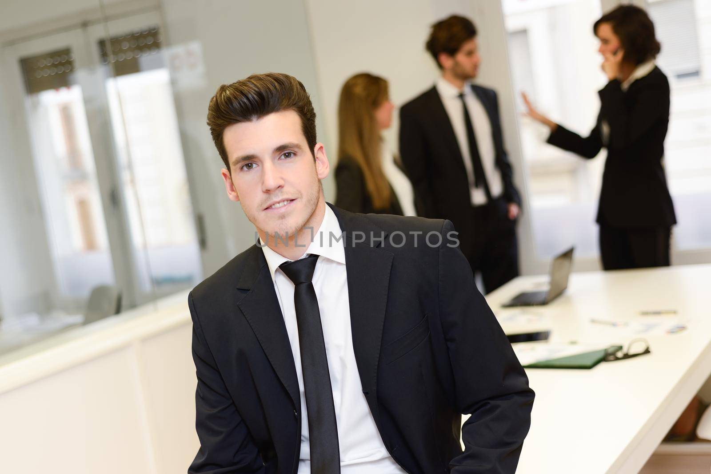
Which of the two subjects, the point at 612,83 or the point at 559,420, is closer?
the point at 559,420

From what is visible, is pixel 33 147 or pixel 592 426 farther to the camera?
pixel 33 147

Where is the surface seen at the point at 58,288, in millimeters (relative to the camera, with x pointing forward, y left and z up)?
(2352, 985, -171)

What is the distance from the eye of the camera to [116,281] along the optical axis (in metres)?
2.62

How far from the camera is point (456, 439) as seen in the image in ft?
4.59

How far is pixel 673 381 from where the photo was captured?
1.76 m

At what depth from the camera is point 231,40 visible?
3.49 meters

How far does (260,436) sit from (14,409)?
828 millimetres

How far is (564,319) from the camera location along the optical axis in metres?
2.45

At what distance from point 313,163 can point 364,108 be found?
90.2 inches

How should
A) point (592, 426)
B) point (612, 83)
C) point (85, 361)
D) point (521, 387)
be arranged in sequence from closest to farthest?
point (521, 387), point (592, 426), point (85, 361), point (612, 83)

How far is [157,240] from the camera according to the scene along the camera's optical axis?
112 inches

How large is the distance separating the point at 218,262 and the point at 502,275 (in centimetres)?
178

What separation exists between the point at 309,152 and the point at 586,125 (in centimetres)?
344

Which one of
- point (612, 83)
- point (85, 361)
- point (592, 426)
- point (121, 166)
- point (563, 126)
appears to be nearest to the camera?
point (592, 426)

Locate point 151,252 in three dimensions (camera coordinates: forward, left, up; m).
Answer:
(2.79, 0.80, -0.06)

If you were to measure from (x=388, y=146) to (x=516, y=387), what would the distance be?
3.51 metres

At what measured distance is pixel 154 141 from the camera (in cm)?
292

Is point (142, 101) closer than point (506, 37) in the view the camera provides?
Yes

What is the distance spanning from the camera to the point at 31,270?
2.25 m

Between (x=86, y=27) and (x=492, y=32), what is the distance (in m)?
2.77

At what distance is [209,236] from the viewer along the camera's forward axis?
10.4ft

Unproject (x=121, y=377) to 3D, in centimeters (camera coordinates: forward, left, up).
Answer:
(219, 73, -44)
